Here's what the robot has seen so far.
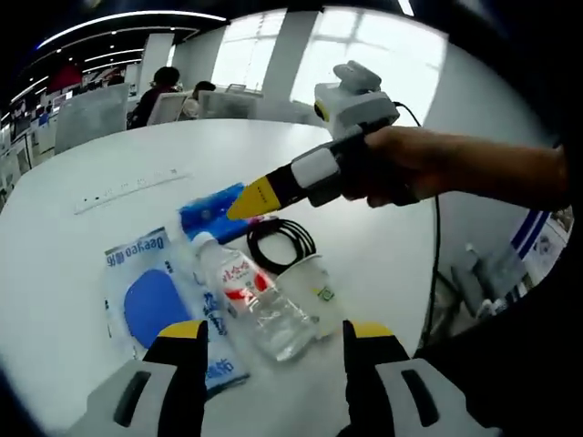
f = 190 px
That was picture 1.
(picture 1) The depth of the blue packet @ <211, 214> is 282 millimetres.
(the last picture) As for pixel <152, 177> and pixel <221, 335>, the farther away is pixel <152, 177>.
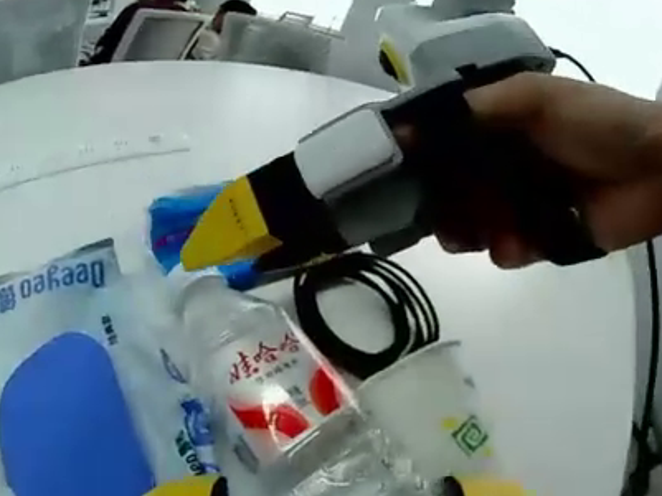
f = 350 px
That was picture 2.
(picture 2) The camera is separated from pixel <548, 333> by 324 millimetres.
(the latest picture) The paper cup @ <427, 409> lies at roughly 139 millimetres from the camera.
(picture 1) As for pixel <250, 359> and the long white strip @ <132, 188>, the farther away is the long white strip @ <132, 188>.
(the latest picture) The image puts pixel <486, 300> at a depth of 322 millimetres.
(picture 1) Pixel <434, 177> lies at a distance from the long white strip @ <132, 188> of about 496 millimetres.
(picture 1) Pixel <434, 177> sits 125 millimetres from the camera.
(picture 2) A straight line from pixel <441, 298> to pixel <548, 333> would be 150 millimetres long.
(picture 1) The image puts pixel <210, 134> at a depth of 646 millimetres.
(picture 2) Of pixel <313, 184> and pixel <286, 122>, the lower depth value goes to pixel <313, 184>.
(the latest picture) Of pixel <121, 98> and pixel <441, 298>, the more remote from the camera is pixel <121, 98>.
